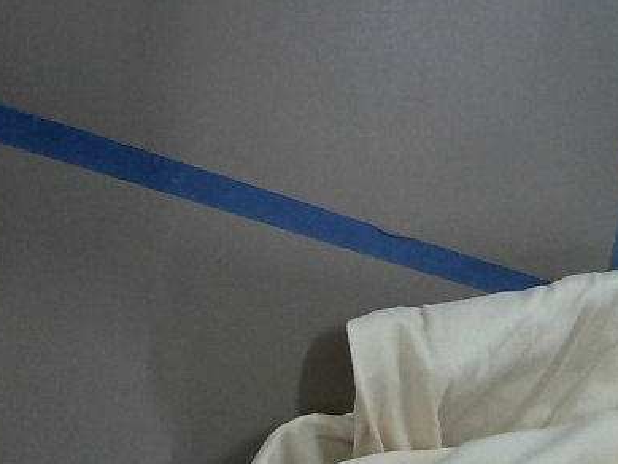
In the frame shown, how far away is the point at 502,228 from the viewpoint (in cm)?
25.1

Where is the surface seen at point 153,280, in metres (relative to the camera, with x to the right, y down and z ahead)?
(-0.044, 0.014, 0.212)

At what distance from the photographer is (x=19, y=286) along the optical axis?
0.20m

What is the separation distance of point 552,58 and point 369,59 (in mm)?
72

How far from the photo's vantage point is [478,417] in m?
0.23

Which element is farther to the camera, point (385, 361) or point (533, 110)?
point (533, 110)

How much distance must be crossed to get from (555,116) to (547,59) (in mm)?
21

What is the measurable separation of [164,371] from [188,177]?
55mm

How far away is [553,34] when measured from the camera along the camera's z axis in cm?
25.9

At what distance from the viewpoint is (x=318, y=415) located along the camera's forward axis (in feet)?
0.73

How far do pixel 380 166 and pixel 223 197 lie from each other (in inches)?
2.05

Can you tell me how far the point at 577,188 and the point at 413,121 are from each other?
7.0 cm

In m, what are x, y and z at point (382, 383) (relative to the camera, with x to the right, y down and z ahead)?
(0.022, 0.045, 0.220)

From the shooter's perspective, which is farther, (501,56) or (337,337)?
(501,56)

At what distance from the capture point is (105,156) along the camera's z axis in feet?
0.68

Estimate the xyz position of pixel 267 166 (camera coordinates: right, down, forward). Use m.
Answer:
(-0.012, -0.020, 0.223)

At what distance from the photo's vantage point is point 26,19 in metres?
0.20

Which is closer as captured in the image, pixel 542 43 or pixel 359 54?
pixel 359 54

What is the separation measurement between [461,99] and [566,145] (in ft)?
0.15

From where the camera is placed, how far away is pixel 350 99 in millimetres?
232

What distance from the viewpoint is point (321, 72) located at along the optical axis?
229 mm
